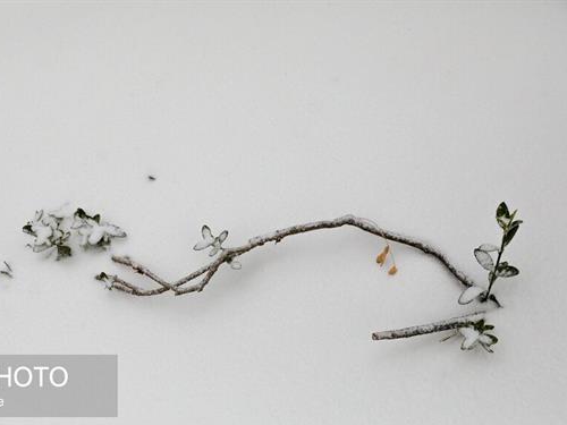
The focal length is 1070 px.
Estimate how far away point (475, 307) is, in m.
1.588
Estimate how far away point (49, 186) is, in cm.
173.6
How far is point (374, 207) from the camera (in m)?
1.646
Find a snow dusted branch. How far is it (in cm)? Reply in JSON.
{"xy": [457, 325], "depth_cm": 155.3}
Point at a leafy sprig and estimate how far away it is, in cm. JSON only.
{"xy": [496, 262], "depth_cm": 157.7}
